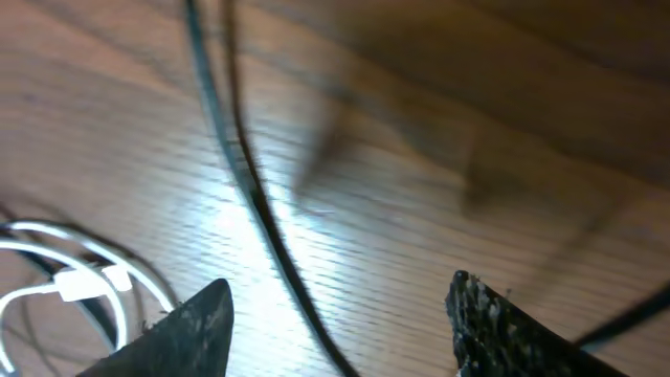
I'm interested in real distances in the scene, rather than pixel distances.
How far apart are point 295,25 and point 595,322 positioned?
0.496 feet

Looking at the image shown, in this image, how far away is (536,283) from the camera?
0.408 feet

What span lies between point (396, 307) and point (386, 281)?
0.013 metres

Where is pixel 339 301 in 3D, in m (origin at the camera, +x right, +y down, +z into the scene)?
(0.003, 0.046, 0.136)

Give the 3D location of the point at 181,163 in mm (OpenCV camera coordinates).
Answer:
(-55, -8, 123)

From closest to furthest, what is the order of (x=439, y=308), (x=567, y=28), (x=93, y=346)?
(x=567, y=28) < (x=439, y=308) < (x=93, y=346)

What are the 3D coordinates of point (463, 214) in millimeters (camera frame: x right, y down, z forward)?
(46, 9, 118)

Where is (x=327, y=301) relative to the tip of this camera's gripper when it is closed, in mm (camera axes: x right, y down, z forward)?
(-2, 11, 42)

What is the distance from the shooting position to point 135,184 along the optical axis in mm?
128

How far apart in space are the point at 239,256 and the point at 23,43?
103 mm

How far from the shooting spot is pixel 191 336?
7.0 centimetres

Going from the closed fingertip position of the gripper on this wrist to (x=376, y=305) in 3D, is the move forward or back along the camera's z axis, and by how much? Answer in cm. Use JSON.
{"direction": "forward", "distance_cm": 4.0}

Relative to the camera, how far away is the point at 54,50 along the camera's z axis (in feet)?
0.373

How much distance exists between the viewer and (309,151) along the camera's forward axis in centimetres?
11.6

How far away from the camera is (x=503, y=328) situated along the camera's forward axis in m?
0.069

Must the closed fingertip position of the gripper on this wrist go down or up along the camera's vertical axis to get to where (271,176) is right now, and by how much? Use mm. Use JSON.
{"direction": "up", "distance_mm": 39}

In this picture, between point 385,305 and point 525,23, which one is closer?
point 525,23

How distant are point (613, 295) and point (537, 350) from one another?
9.1 centimetres

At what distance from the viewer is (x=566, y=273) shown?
0.400 ft

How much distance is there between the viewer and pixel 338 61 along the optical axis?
0.346ft

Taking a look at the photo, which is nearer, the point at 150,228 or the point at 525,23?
the point at 525,23

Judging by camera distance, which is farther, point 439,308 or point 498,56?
point 439,308

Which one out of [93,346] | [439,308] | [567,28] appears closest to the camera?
[567,28]

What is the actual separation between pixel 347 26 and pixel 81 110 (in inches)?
3.86

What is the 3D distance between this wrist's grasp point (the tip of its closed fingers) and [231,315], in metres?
0.029

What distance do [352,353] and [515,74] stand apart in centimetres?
12.3

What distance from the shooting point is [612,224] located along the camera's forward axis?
0.114 meters
